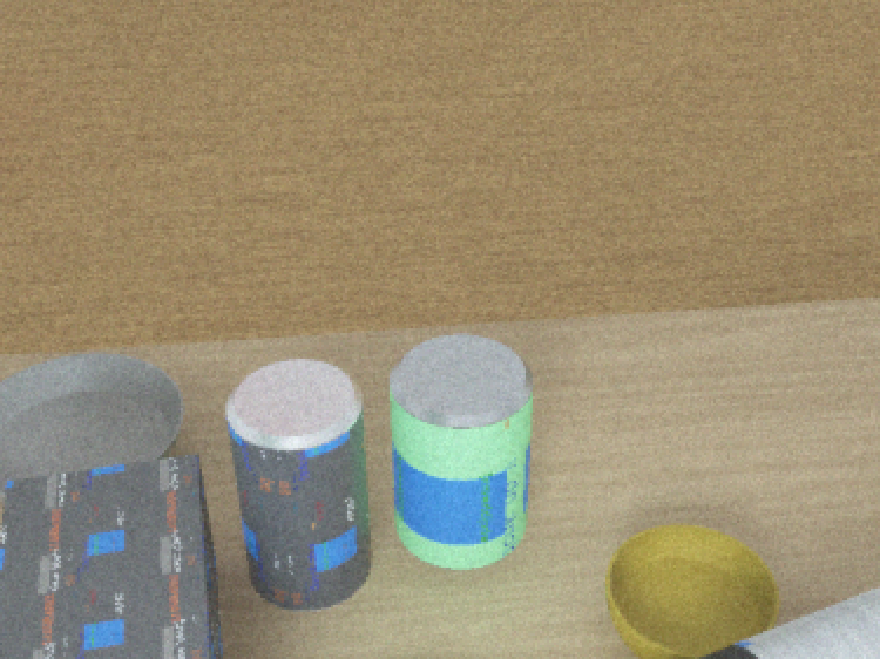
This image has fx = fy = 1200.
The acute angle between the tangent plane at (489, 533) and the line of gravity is 0 degrees.
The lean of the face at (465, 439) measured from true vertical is 1 degree.
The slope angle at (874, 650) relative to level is 16 degrees.
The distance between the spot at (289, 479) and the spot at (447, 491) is 9 centimeters.
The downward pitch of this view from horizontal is 37 degrees.
